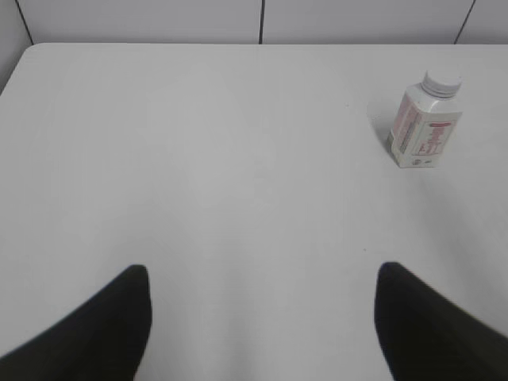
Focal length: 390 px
Query: Are my fingertips within 7.7 inches of the cap at (x=441, y=83)?
Result: No.
